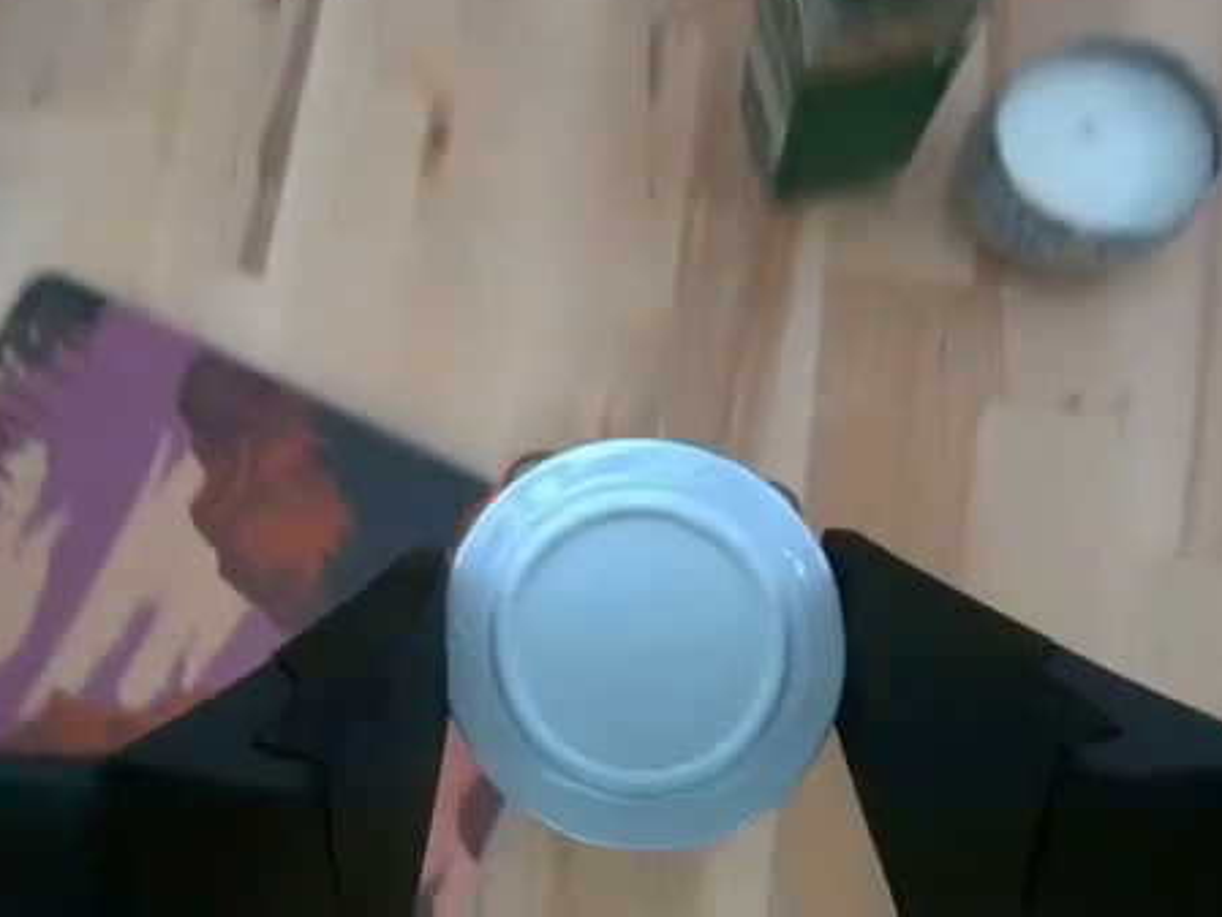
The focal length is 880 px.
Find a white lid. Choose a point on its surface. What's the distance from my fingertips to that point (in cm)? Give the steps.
Where the fingertips would meet: pixel (630, 590), depth: about 11.0 cm
White lid: pixel (646, 621), depth: about 9.5 cm
Forward = object depth - fingertip depth = 9.5 - 11.0 = -1.5 cm
Right of the fingertips: about 0.0 cm
Down from the fingertips: about 0.1 cm
Total distance = sqrt(forward^2 + right^2 + down^2) = sqrt((-1.5)^2 + 0.0^2 + 0.1^2) = 1.5 cm
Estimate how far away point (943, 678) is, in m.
0.072
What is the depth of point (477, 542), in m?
0.099
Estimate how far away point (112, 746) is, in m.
0.259
